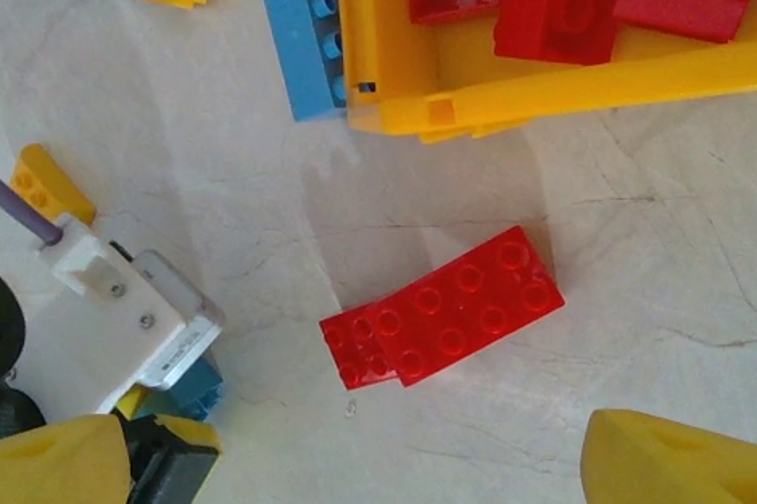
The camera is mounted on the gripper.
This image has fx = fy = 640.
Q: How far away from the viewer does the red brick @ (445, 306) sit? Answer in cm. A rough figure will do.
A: ~22 cm.
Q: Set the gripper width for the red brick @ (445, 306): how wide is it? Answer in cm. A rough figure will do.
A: ~3 cm.
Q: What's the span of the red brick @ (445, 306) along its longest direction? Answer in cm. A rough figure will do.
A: ~6 cm.
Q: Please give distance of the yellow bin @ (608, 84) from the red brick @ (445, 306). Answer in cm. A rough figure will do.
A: ~10 cm.
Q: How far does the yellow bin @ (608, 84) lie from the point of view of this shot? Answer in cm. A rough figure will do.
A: ~14 cm.
